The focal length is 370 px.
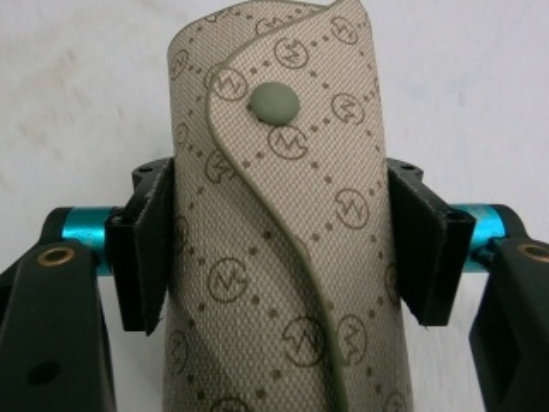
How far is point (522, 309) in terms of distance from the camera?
0.215 feet

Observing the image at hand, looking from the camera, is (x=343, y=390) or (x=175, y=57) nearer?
(x=343, y=390)

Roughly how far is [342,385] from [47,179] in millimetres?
134

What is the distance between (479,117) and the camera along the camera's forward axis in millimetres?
180

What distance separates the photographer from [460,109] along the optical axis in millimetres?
181

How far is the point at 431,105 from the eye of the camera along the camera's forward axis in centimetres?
18.1

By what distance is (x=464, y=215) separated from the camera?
8.0cm

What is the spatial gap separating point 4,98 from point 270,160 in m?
0.150

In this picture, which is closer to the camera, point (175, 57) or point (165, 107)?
point (175, 57)

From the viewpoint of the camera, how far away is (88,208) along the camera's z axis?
8.4 cm

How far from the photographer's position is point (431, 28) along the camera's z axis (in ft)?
0.681

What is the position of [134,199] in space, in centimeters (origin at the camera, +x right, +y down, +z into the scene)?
(-3.2, -0.1, 8.2)

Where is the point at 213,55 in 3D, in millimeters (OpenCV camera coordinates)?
(-15, -38, 93)

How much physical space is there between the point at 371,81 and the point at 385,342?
65mm

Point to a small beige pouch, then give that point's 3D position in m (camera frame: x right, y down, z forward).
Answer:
(283, 249), at (0.002, 0.009, 0.079)

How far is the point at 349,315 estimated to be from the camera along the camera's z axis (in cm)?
8.0

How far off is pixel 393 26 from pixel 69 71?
16.9cm

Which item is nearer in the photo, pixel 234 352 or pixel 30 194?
pixel 234 352
